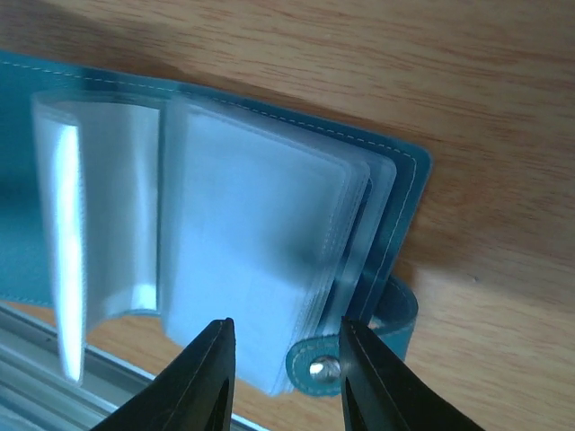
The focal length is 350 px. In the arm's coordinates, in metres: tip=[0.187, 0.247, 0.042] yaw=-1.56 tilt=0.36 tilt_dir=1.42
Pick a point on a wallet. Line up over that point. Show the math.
Wallet: at (190, 206)
Going straight down, the gripper lands at: (308, 298)
Gap right in the image ≈ -0.041 m
Gap up in the image ≈ 0.025 m
Image right, in the arm's axes = (cos(yaw), sin(yaw)) = (cos(-1.56), sin(-1.56)) = (0.011, -1.000)
Image up, in the arm's axes = (-sin(yaw), cos(yaw)) = (1.000, 0.011)
Move = gap right × image right + gap up × image up = -0.041 × (0.011, -1.000) + 0.025 × (1.000, 0.011) = (0.025, 0.041) m
Goal = tip + move = (0.187, 0.247) + (0.025, 0.041) = (0.212, 0.288) m
Length of the move = √(0.025² + 0.041²) = 0.048 m
Lined up before the move (within 0.02 m)? 0.048 ≥ 0.02, so no
